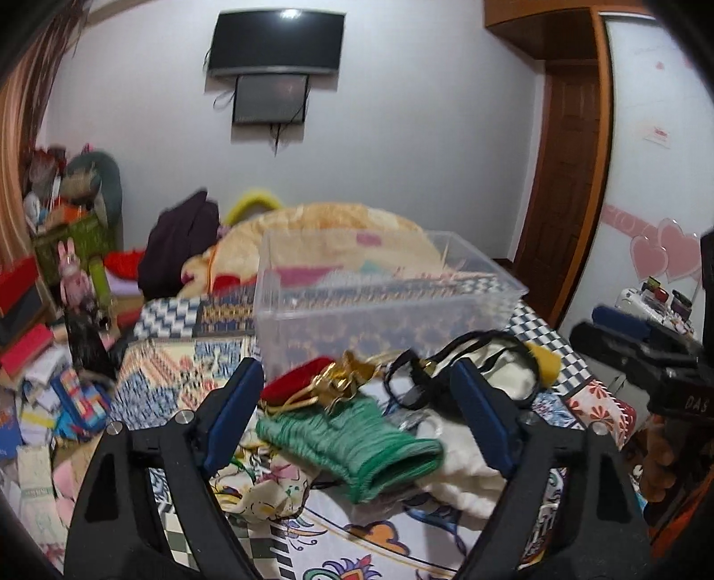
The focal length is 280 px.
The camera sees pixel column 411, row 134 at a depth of 153 cm.
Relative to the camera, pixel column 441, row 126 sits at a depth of 155 cm.
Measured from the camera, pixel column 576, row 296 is 112 cm away.
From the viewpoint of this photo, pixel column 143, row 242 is 132 cm away.
